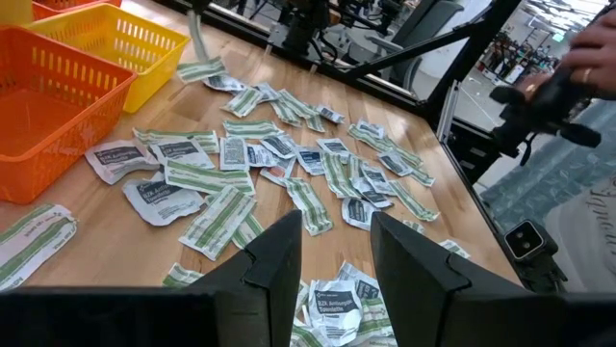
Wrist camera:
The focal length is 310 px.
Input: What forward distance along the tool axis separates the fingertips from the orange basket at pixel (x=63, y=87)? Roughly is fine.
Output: 22 cm.
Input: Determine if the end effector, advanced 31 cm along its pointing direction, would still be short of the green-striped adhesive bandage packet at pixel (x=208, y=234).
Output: No.
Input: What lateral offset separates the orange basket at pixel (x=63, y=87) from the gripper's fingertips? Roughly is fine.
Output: Left by 26 cm.
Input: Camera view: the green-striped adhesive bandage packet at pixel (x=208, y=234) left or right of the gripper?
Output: Left.
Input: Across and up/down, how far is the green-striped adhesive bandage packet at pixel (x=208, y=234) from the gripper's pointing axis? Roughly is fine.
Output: Left by 10 cm and down by 8 cm.
